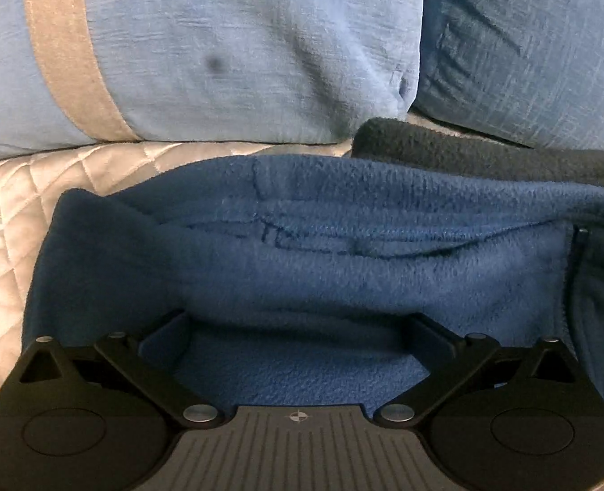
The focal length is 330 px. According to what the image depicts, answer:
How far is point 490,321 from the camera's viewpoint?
12.3cm

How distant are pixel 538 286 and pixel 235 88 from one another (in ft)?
0.56

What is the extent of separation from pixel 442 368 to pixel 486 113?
0.488 ft

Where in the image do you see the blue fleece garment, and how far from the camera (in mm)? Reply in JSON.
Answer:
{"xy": [324, 254], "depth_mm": 124}

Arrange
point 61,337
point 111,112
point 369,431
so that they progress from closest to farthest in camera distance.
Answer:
point 369,431
point 61,337
point 111,112

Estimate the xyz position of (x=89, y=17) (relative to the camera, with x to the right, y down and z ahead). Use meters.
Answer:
(-0.100, -0.107, 0.102)

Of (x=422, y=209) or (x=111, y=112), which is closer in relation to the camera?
(x=422, y=209)

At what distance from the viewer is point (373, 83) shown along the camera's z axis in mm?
135

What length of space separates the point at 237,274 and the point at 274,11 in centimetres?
10.7

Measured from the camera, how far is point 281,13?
0.11 m

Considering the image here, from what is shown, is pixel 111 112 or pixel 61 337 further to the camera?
pixel 111 112

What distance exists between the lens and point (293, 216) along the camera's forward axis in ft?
0.41

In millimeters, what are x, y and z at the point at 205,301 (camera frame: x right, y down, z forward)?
(-38, 22, 124)

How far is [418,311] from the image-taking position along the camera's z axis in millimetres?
121

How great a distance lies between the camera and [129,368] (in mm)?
73

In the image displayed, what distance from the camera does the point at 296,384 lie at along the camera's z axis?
0.12 meters

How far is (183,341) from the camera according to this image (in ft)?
0.39

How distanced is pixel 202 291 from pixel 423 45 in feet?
0.51
